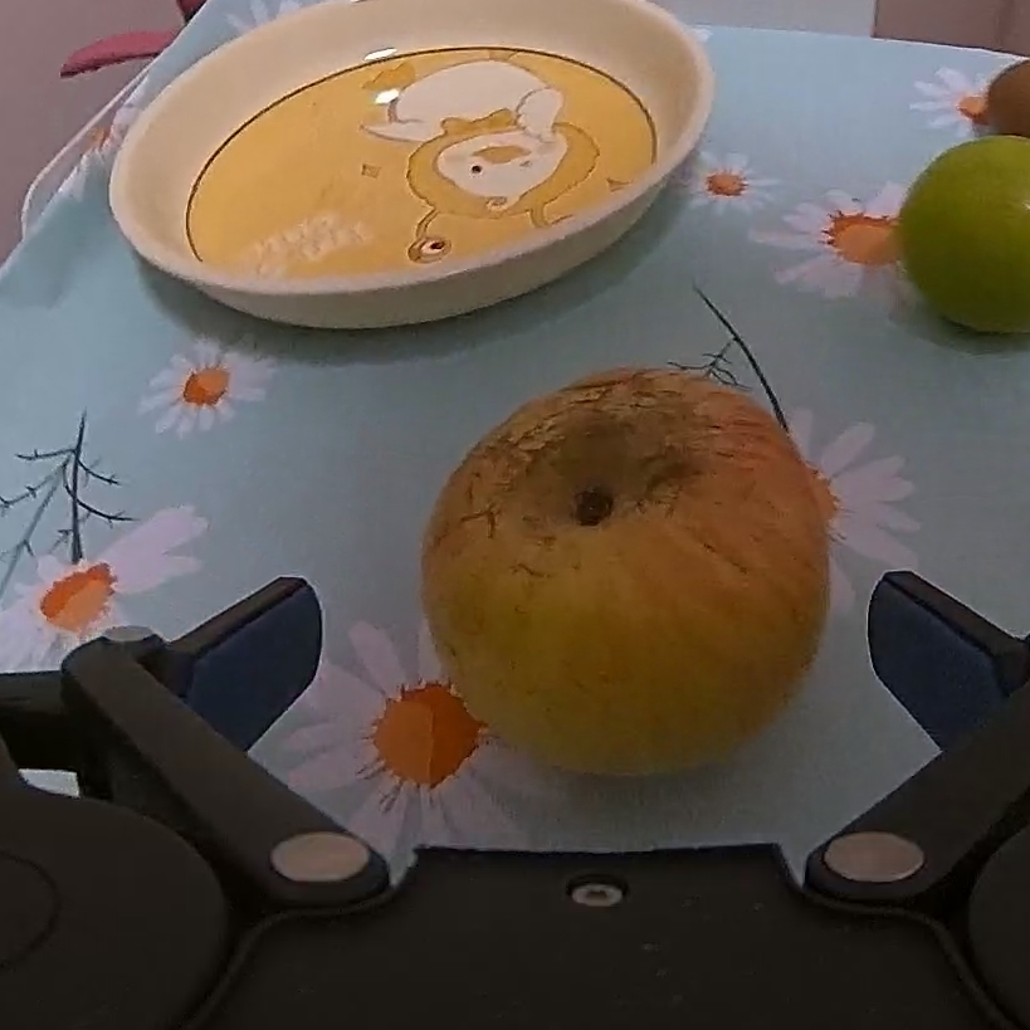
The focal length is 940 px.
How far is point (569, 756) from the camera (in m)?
0.145
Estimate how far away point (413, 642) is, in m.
0.196
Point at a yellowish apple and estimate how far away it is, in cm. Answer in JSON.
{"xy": [626, 550], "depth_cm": 13.7}
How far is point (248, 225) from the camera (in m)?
0.295
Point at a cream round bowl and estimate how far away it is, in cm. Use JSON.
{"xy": [606, 28], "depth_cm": 34.0}
